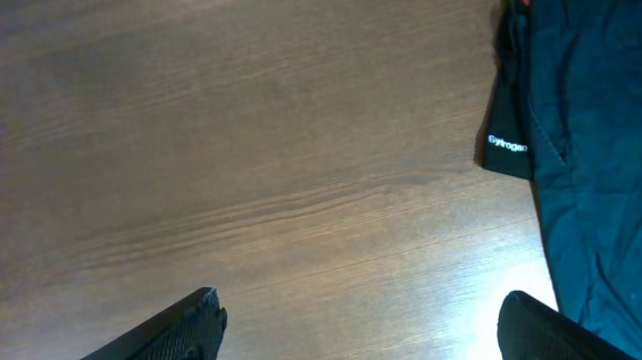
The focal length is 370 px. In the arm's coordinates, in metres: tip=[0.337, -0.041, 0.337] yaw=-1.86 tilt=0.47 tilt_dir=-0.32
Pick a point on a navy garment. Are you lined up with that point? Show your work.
Navy garment: at (626, 83)
Where the gripper would land: (354, 216)
Gap right in the image ≈ 0.293 m
Gap up in the image ≈ 0.150 m
Image right, in the arm's axes = (cos(yaw), sin(yaw)) = (cos(-1.86), sin(-1.86)) = (-0.285, -0.958)
Image up, in the arm's axes = (-sin(yaw), cos(yaw)) = (0.958, -0.285)
Move = gap right * image right + gap up * image up = 0.293 * (-0.285, -0.958) + 0.150 * (0.958, -0.285) = (0.060, -0.323) m
Goal = tip + move = (0.337, -0.041) + (0.060, -0.323) = (0.397, -0.364) m
Length of the move = sqrt(0.060^2 + (-0.323)^2) = 0.329 m
Lined up (within 0.02 m)? 0.329 >= 0.02, so no
